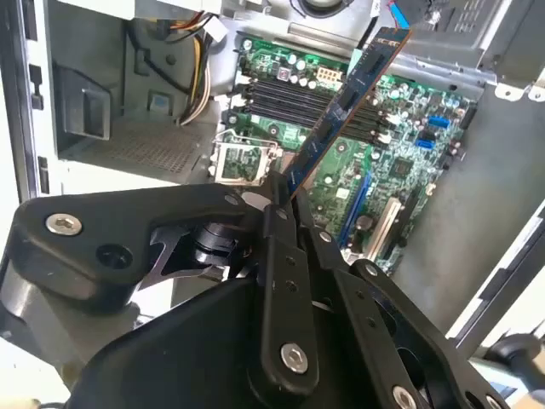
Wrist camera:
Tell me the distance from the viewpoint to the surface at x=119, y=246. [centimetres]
7.2
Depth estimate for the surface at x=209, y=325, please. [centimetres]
7.0
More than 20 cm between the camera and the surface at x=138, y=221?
no
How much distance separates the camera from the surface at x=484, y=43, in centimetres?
19.3
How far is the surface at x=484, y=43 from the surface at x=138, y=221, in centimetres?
21.5
